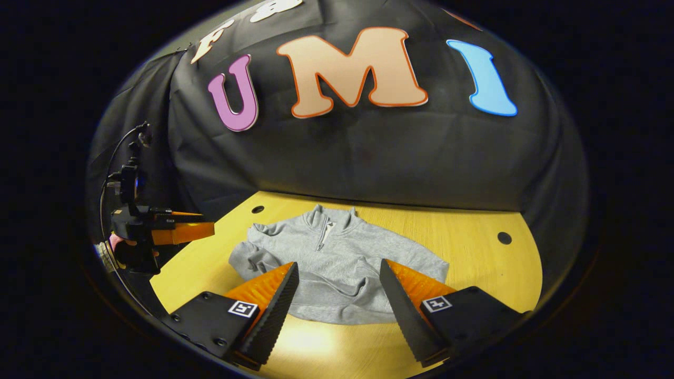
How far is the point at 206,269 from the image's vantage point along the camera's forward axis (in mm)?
320

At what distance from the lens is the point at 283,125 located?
0.48m

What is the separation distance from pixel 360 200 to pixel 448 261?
36.5 centimetres

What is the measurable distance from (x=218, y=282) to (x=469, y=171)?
77.5cm

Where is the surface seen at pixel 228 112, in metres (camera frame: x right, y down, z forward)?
(-0.417, -0.354, 0.473)

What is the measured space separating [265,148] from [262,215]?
0.904 feet

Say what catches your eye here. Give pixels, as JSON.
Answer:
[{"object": "round-edged yellow wooden table", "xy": [474, 263]}]

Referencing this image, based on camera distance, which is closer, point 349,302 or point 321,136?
point 349,302

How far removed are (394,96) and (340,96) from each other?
0.14 meters

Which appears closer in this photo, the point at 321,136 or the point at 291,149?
the point at 321,136

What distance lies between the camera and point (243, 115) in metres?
0.47

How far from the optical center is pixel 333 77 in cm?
35.4

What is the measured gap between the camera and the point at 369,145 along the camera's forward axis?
1.489 feet

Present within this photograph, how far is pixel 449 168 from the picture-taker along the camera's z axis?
0.41 meters

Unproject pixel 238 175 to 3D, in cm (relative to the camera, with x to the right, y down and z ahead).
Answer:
(-45.5, -9.5, 67.2)

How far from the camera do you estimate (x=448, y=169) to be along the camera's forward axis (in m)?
0.41

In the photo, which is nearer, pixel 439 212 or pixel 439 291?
pixel 439 291

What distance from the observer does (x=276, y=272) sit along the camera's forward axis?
0.376 feet
